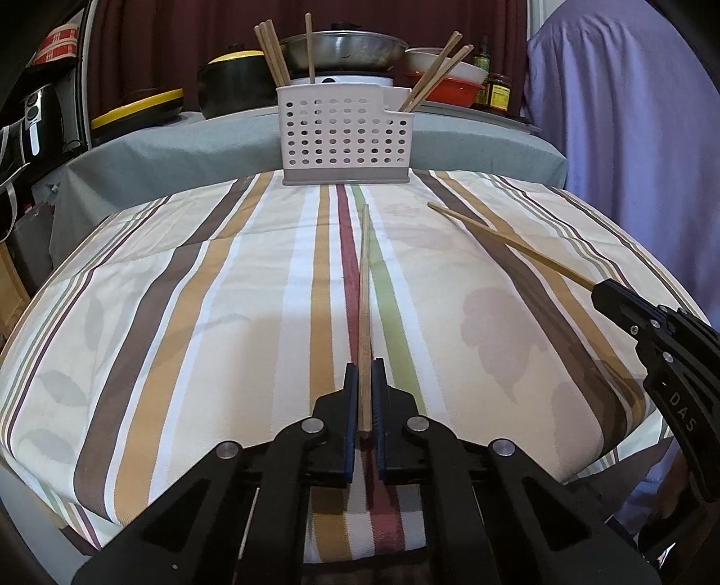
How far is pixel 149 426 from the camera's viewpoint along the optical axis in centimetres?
10.0

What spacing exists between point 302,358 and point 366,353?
0.035m

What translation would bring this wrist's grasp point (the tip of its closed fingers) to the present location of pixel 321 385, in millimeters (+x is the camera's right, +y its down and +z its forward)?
(-20, 5, -1)

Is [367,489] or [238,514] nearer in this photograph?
[238,514]

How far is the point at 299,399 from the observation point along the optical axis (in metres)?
0.123

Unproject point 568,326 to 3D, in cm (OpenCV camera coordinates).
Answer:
(14.9, 1.7, 16.1)

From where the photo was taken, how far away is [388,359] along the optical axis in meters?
0.142

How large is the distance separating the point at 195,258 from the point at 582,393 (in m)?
0.310

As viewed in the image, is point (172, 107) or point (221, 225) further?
point (172, 107)

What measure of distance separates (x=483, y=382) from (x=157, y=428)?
0.172 meters

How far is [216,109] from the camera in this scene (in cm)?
46.8

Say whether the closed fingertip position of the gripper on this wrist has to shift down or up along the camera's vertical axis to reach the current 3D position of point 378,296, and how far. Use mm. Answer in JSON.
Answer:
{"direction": "up", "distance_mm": 39}

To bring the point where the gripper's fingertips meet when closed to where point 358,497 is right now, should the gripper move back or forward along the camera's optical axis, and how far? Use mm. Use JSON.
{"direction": "back", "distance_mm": 42}

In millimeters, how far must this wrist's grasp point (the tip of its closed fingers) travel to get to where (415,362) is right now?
29

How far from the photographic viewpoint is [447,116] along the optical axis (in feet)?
1.630

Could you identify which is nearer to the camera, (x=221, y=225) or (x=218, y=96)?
(x=221, y=225)

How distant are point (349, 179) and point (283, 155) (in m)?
0.101

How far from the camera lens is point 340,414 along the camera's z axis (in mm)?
86

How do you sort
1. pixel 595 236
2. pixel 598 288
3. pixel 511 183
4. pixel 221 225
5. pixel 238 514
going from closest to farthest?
pixel 238 514 → pixel 598 288 → pixel 221 225 → pixel 595 236 → pixel 511 183

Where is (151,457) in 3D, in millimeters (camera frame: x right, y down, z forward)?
(-103, 75, 88)

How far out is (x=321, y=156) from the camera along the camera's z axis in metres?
0.336

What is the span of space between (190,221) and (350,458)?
1.080 feet

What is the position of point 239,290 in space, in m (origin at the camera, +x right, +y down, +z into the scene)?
(-0.087, -0.009, 0.180)

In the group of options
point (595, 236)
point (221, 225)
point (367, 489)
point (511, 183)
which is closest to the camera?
point (367, 489)

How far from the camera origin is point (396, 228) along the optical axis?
0.254 meters

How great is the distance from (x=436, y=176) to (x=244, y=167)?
0.354 m

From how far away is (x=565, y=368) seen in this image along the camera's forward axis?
0.441ft
